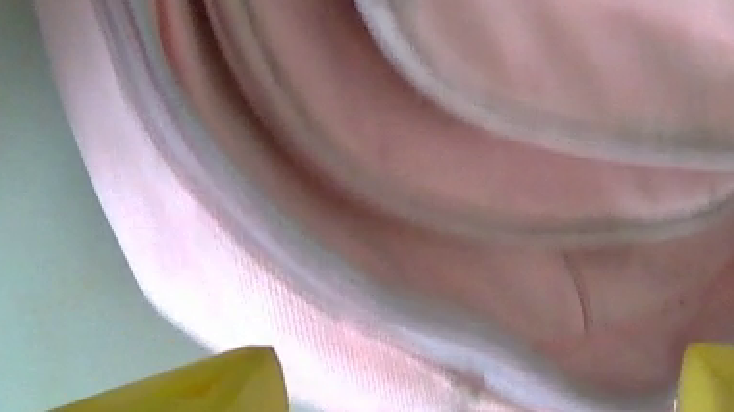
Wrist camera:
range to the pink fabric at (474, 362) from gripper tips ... 0.066 m
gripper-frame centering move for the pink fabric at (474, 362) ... 0.001 m left, 0.044 m down
